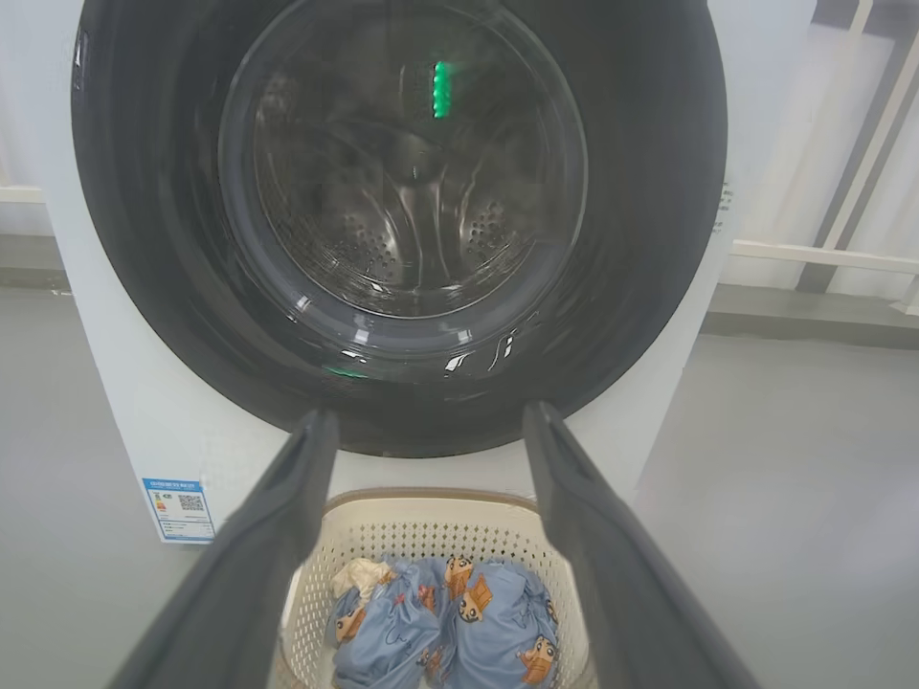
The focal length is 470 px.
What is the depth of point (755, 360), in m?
1.244
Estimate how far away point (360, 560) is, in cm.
54.9
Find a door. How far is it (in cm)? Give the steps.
Location: (655, 240)
Edges: (96, 228), (713, 228)
Apparent size = 713 − 96 = 617 px
True size ≈ 48.7 cm
Distance = focal length × true size / apparent size = 470 × 48.7 / 617 = 37.1 cm
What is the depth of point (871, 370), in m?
1.234
